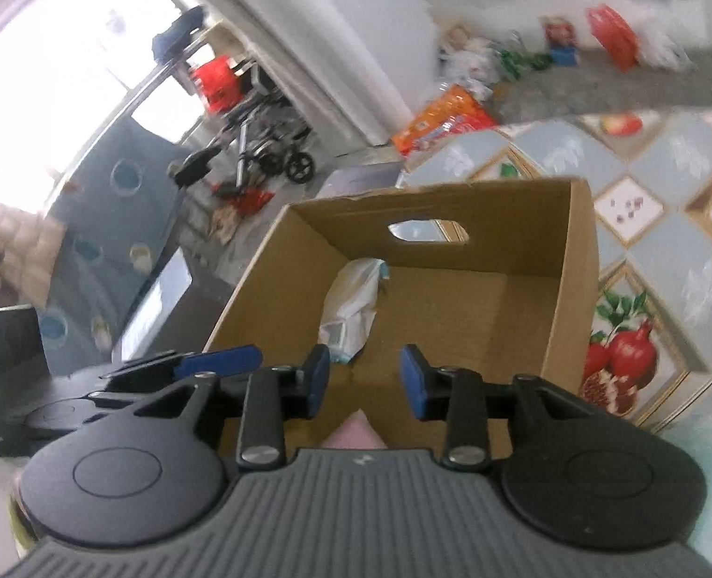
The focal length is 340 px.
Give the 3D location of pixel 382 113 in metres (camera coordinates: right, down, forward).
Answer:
(0.116, -0.771, 1.421)

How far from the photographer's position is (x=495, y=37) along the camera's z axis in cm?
123.6

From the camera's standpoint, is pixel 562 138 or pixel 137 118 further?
pixel 137 118

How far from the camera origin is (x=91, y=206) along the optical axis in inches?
65.48

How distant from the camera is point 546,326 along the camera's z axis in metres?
0.249

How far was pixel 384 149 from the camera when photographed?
1.474 meters

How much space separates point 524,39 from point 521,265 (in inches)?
63.03

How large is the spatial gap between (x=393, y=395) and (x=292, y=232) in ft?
0.609

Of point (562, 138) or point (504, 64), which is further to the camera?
point (504, 64)

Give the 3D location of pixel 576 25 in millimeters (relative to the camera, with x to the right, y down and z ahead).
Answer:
(955, -1128, 966)

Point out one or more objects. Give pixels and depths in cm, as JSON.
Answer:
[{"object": "patterned worktop", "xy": [663, 247], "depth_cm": 21.9}, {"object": "open cardboard box", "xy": [578, 284], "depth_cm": 16.2}, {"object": "white plastic packet", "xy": [353, 303], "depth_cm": 33.2}]

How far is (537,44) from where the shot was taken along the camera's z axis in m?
1.180

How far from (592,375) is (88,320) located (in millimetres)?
2457

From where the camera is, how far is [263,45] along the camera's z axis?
1148mm

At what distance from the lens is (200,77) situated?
1563 millimetres

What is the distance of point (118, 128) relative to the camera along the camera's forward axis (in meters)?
1.669

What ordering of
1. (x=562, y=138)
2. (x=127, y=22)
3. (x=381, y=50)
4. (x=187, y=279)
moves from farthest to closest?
(x=127, y=22), (x=381, y=50), (x=187, y=279), (x=562, y=138)

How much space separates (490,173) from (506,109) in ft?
3.366
